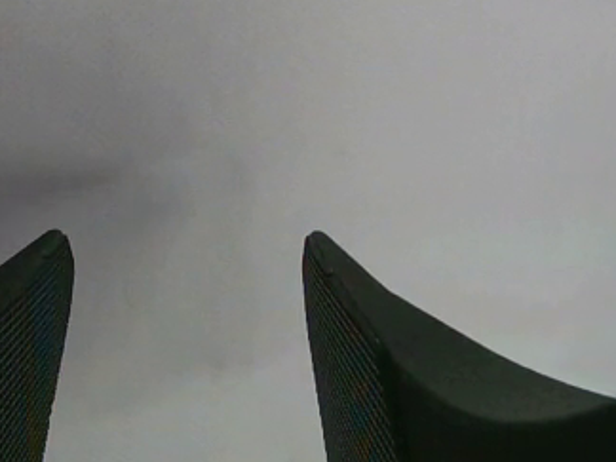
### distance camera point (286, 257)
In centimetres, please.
20.0

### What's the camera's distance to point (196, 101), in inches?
6.7

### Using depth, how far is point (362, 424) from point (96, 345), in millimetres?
109

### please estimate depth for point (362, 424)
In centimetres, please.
9.1

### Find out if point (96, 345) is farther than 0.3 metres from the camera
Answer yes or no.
no

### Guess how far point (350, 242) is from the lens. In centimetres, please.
20.8

